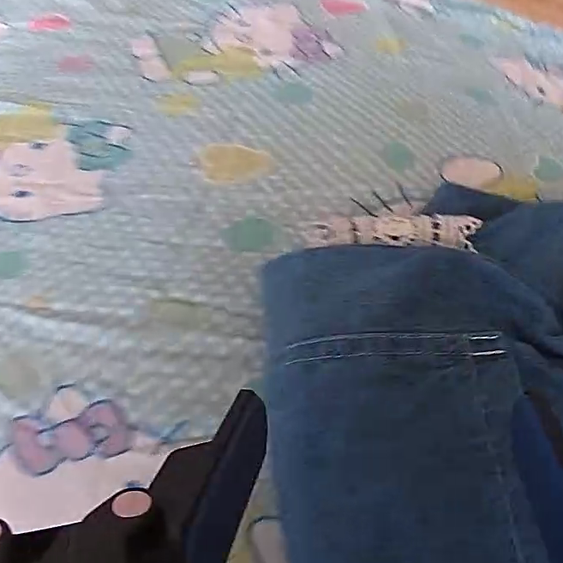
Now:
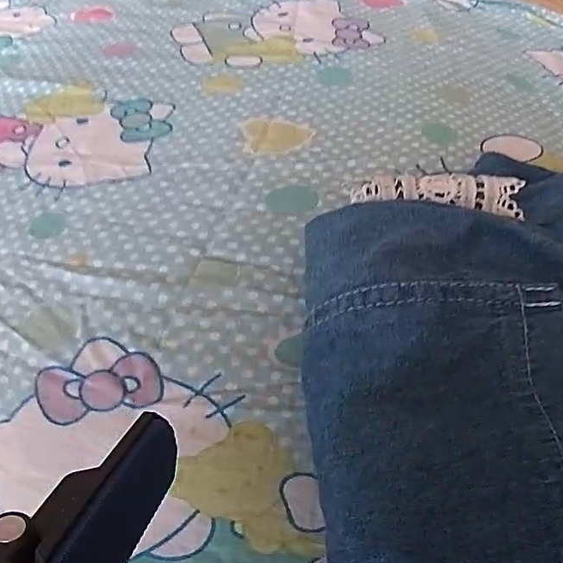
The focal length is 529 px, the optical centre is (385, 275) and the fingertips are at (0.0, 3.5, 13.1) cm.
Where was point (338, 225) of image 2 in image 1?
[294, 271]
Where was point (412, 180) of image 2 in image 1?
[368, 221]
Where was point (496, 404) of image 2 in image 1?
[446, 454]
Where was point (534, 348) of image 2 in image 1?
[482, 395]
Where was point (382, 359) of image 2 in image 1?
[338, 411]
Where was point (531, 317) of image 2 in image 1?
[479, 365]
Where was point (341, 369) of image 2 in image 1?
[300, 419]
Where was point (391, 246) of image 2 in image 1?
[345, 294]
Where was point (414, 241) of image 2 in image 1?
[368, 288]
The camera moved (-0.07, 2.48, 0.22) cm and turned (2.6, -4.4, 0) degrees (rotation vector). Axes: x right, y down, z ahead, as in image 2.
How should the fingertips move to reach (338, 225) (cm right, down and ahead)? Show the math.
Match in image 1: (294, 271)
Lens distortion: small
With the camera's turn undone = (294, 271) rotated by (-2.6, 4.4, 0) degrees = (335, 295)
Shift in y = 295 - 225 = 70 px
Pixels from centre = 295 - 275 = 20 px
Depth = (focal length * move down - pixels from centre * move ahead) / shift = (529 * 2.48 - 20 * 0.22) / 70 = (1311.92 - 4.4) / 70 = 1307.52 / 70 = 18.7 cm
Right of the camera = (x - centre x) * depth / focal length = (338 - 385) * 18.7 / 529 = -1.7 cm
Down from the camera = (y - centre y) * depth / focal length = (225 - 275) * 18.7 / 529 = -1.8 cm
From the fingertips = (right, down, depth) - fingertips = (-1.7, -1.8, 18.7) - (0.0, 3.5, 13.1) = (-1.7, -5.3, 5.6) cm
Between the fingers? no
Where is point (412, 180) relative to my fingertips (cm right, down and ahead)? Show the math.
Match in image 1: (368, 221)
Lens distortion: small
With the camera's turn undone = (368, 221) rotated by (-2.6, 4.4, 0) degrees = (409, 245)
Shift in y = 245 - 180 = 65 px
Pixels from centre = 245 - 275 = -30 px
Depth = (focal length * move down - pixels from centre * move ahead) / shift = (529 * 2.48 - (-30) * 0.22) / 65 = (1311.92 - (-6.6)) / 65 = 1318.52 / 65 = 20.3 cm
Right of the camera = (x - centre x) * depth / focal length = (412 - 385) * 20.3 / 529 = 1.0 cm
Down from the camera = (y - centre y) * depth / focal length = (180 - 275) * 20.3 / 529 = -3.6 cm
From the fingertips = (right, down, depth) - fingertips = (1.0, -3.6, 20.3) - (0.0, 3.5, 13.1) = (1.0, -7.1, 7.2) cm
Between the fingers? no
